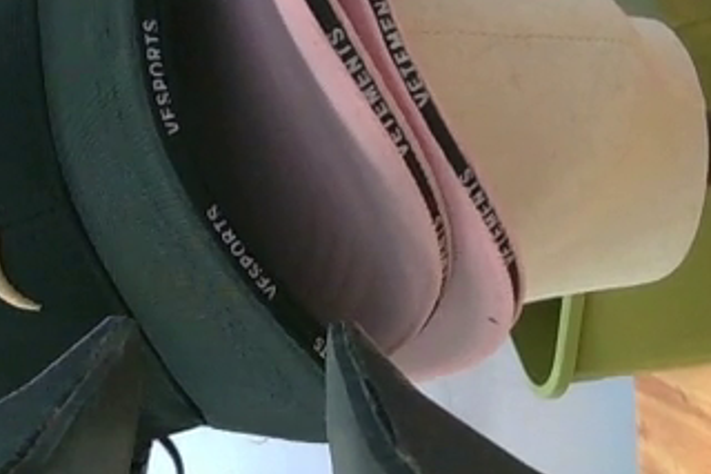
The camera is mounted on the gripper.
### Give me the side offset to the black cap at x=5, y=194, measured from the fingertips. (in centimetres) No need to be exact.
Left: 6 centimetres

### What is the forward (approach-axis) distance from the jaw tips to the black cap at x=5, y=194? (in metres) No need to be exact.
0.06 metres

